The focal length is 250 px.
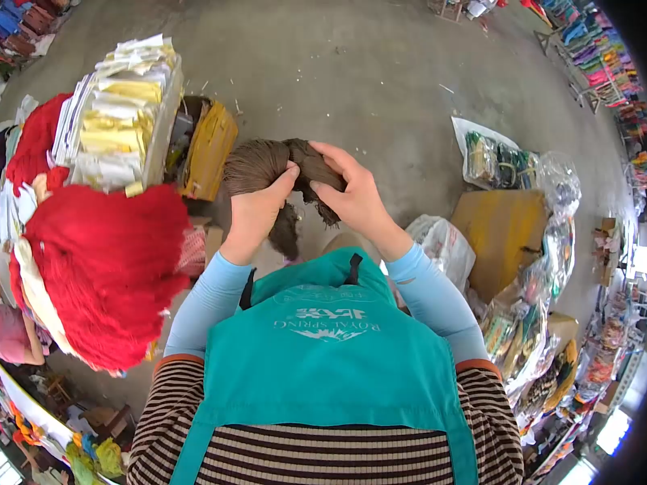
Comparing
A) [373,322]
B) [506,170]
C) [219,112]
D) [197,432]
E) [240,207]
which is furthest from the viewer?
[506,170]

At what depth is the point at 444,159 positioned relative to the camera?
54.68 inches

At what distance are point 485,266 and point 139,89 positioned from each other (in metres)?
1.58

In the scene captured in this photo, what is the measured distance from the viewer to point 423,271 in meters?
0.33

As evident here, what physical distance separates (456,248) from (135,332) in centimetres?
129.1

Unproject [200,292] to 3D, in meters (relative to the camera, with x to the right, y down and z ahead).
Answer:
(-0.170, 0.071, 0.313)

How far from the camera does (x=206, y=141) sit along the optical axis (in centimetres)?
93.1

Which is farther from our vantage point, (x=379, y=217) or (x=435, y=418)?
(x=379, y=217)

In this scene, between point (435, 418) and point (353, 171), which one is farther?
point (353, 171)

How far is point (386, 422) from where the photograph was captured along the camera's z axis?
151 mm

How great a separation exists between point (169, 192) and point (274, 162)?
1.787 ft

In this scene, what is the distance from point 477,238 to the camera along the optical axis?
1133 millimetres

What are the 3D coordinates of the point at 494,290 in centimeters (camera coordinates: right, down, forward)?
(89.7, 25.0, 105.2)

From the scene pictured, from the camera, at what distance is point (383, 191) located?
1.38 m

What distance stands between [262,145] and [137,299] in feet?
1.65

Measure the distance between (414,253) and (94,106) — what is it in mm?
946

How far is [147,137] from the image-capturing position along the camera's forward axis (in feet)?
1.64

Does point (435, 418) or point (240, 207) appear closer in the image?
point (435, 418)

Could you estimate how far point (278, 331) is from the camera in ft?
0.77

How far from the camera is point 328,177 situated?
12.74 inches

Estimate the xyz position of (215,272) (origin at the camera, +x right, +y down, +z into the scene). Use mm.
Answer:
(-144, 41, 311)

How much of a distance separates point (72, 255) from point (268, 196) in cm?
57.8

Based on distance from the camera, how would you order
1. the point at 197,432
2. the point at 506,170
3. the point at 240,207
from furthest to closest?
the point at 506,170 → the point at 240,207 → the point at 197,432
